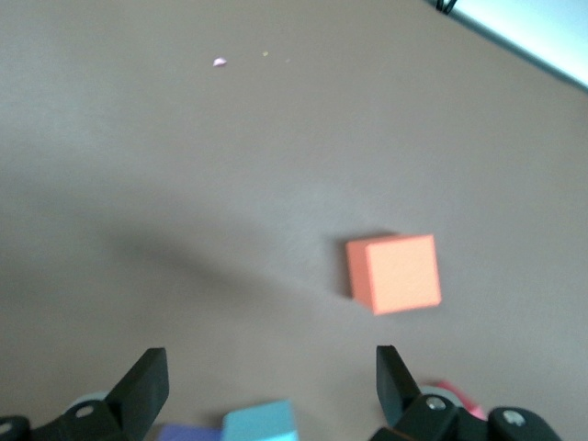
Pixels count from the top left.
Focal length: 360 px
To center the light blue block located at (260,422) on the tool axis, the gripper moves 0.020 m left and 0.137 m down.
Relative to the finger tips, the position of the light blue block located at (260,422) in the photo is lower.
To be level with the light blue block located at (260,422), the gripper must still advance 0.139 m.
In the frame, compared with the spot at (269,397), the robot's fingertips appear higher.
